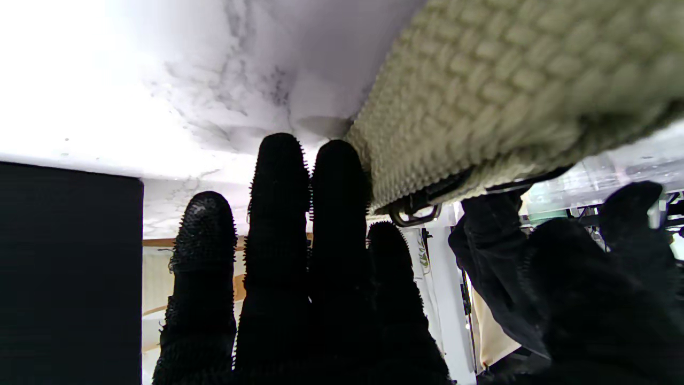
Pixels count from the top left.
the point at x=71, y=222 camera range:
0.132m.
the point at x=317, y=75 to the point at x=71, y=222 straight line:
0.133m.
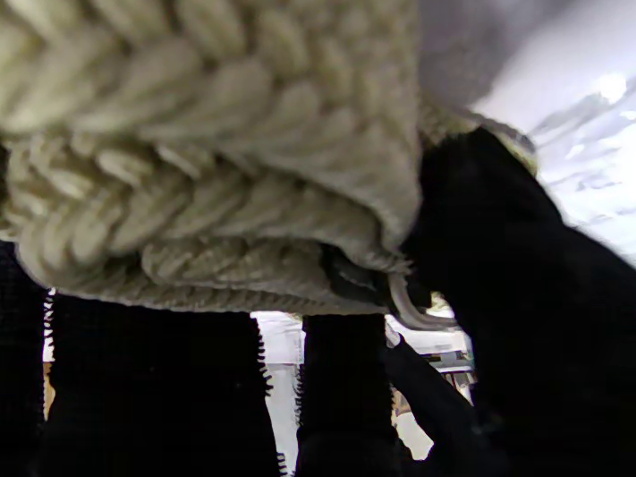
the point at x=192, y=207 camera range:
0.058m.
the point at x=597, y=93 to the point at x=522, y=78 straight line:
0.021m.
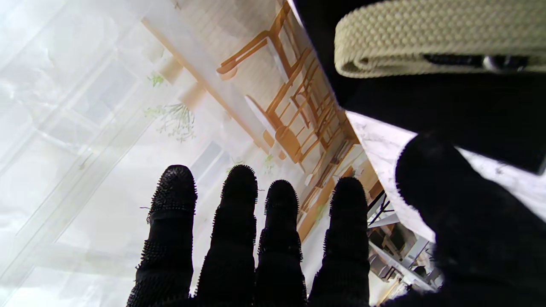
the point at x=533, y=189 camera range:
0.331m.
the point at x=279, y=112 to the point at x=103, y=171 straight line:
0.407m.
